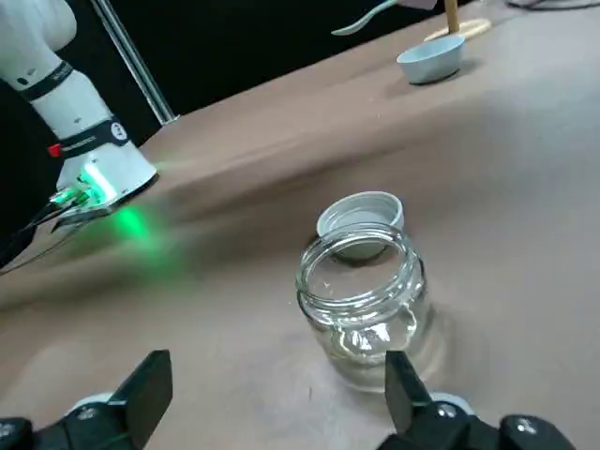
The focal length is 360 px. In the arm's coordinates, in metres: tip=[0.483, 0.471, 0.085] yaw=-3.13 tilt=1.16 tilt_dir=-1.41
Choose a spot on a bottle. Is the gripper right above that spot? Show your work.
Bottle: pixel (365, 300)
Going straight down, the gripper lands: below the picture
Error right in the picture ~ 0.035 m
Error up in the picture ~ 0.072 m
Picture right, in the arm's axes = (cos(yaw), sin(yaw)) = (cos(-3.13), sin(-3.13)) = (-1.000, -0.012)
Picture up, in the arm's axes = (-sin(yaw), cos(yaw)) = (0.012, -1.000)
Move = error right * picture right + error up * picture up = 0.035 * (-1.000, -0.012) + 0.072 * (0.012, -1.000) = (-0.034, -0.072) m
New position = tip + move = (0.483, 0.471) + (-0.034, -0.072) = (0.449, 0.399) m
Distance to move = sqrt((-0.034)**2 + (-0.072)**2) = 0.080 m
Lined up (within 0.02 m)? 0.080 >= 0.02, so no
